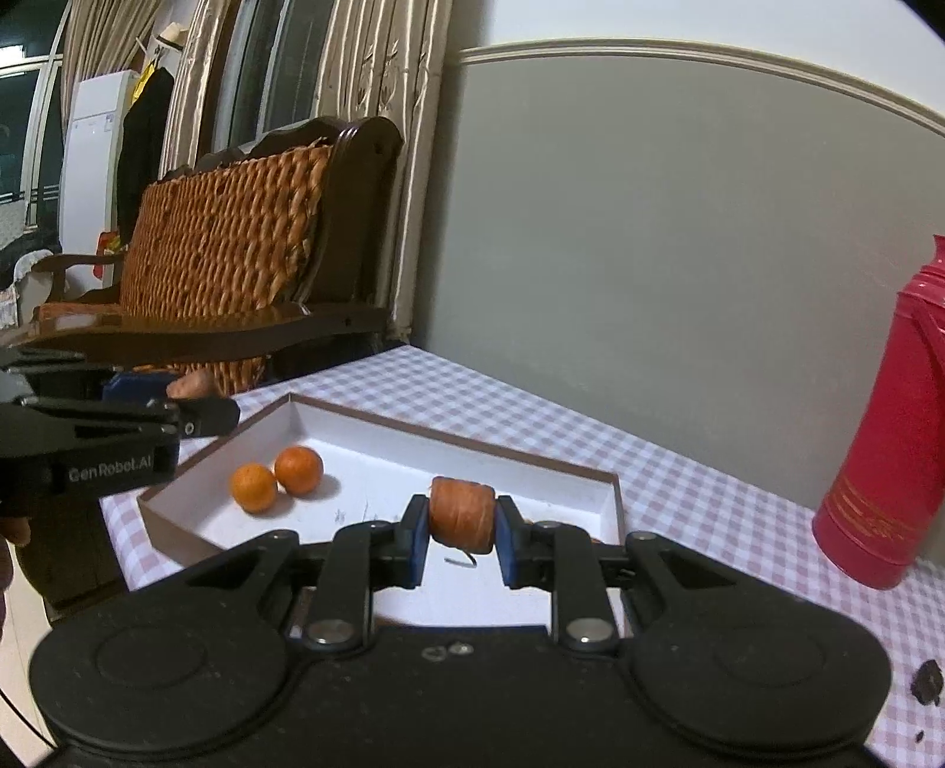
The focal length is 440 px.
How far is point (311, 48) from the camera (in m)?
1.188
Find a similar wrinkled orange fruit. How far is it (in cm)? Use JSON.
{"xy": [300, 468], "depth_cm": 33.8}
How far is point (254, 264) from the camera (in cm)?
72.2
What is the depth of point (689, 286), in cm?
50.5
